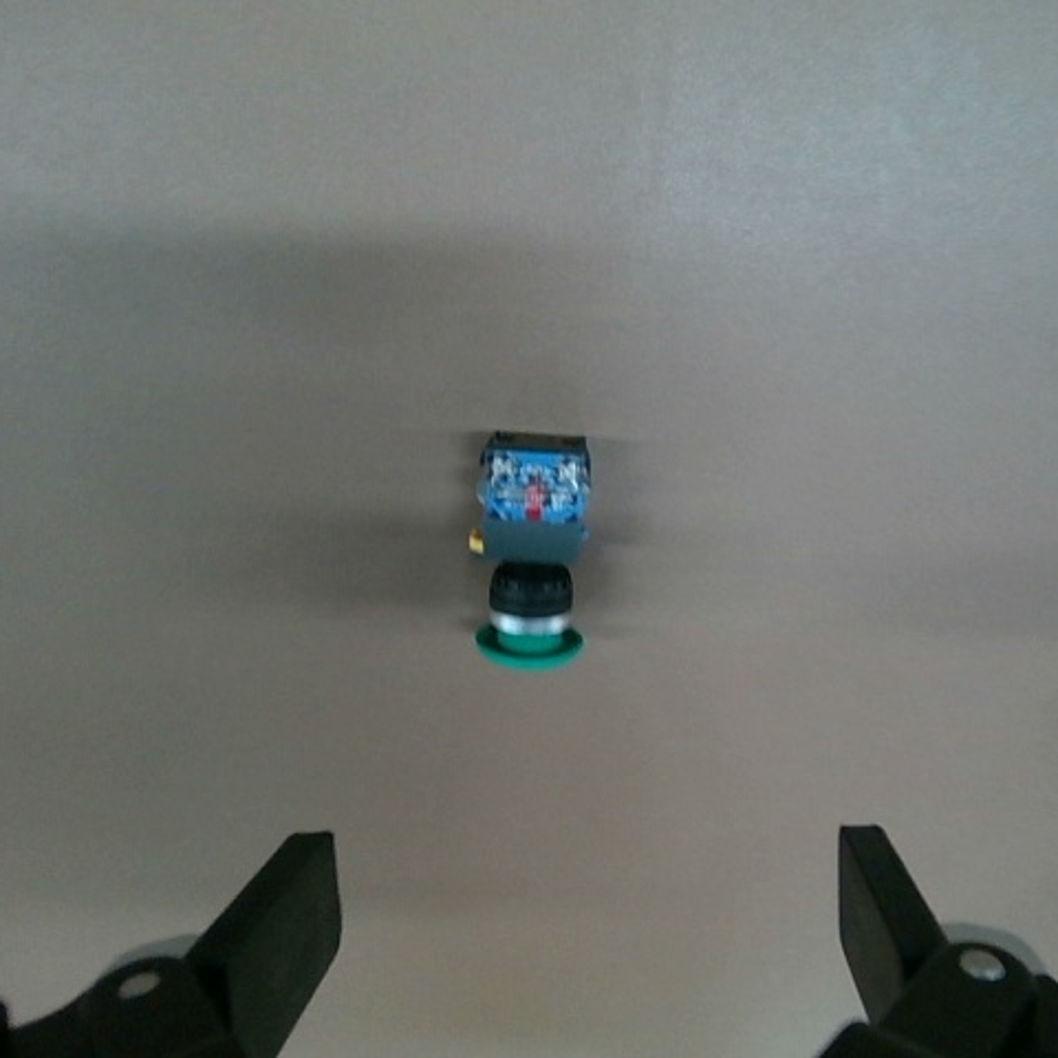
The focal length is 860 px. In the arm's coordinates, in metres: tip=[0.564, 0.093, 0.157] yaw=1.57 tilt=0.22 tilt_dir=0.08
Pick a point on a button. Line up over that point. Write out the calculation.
Button: pixel (534, 554)
Going straight down, the gripper lands at: (603, 553)
Error right in the picture ≈ -0.022 m
Error up in the picture ≈ 0.011 m
Picture right, in the arm's axes = (cos(yaw), sin(yaw)) = (cos(1.57), sin(1.57)) = (0.001, 1.000)
Picture up, in the arm's axes = (-sin(yaw), cos(yaw)) = (-1.000, 0.001)
Move = error right × picture right + error up × picture up = -0.022 × (0.001, 1.000) + 0.011 × (-1.000, 0.001) = (-0.011, -0.022) m
New position = tip + move = (0.564, 0.093) + (-0.011, -0.022) = (0.553, 0.071) m
Length of the move = √((-0.011)² + (-0.022)²) = 0.025 m
Lined up already (within 0.02 m)? 0.025 ≥ 0.02, so no
